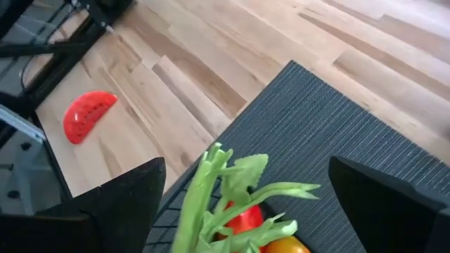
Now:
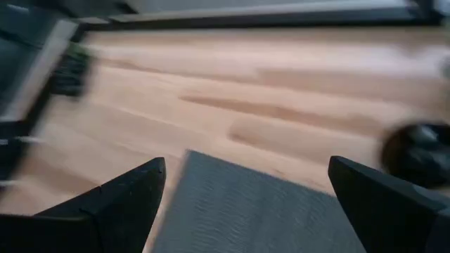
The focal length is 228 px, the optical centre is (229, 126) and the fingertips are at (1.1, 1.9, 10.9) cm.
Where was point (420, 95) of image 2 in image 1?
out of view
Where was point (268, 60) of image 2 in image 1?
[400, 6]
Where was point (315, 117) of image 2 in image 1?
[423, 76]
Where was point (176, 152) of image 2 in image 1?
[279, 59]
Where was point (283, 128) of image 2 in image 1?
[387, 73]
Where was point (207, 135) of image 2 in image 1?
[313, 54]
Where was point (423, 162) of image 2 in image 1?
out of view
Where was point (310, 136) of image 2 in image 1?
[409, 89]
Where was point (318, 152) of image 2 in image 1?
[410, 103]
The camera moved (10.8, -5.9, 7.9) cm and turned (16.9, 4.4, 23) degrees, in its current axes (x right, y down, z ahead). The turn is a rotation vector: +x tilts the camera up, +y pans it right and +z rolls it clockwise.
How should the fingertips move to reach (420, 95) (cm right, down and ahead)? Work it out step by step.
In image 1: out of view, so can't triangulate
Estimated depth ≈ 24.0 cm
Right of the camera ≈ 20.3 cm
Down from the camera ≈ -3.3 cm
From the fingertips = (right, down, depth) - fingertips = (20.3, -3.3, 24.0) - (1.1, 1.9, 10.9) = (19.2, -5.2, 13.1) cm
Would closing now pinch that exact spot? no
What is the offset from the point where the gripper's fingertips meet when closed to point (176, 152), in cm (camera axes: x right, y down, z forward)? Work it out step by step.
In image 1: (279, 59)
Lens distortion: small
Corrected for the turn = (279, 59) rotated by (-16.9, -4.4, -23) degrees = (244, 117)
Shift in x = 244 - 176 = 68 px
Pixels from centre = 244 - 229 = 15 px
Depth = (focal length × move right - pixels from centre × move ahead) / shift = (228 × 10.8 - 15 × 7.9) / 68 = (2462.4 - 118.5) / 68 = 2343.9 / 68 = 34.5 cm
Right of the camera = (x - centre x) × depth / focal length = (176 - 229) × 34.5 / 228 = -8.0 cm
Down from the camera = (y - centre y) × depth / focal length = (152 - 126) × 34.5 / 228 = 3.9 cm
From the fingertips = (right, down, depth) - fingertips = (-8.0, 3.9, 34.5) - (1.1, 1.9, 10.9) = (-9.1, 2.0, 23.6) cm
Would closing now pinch that exact spot? no
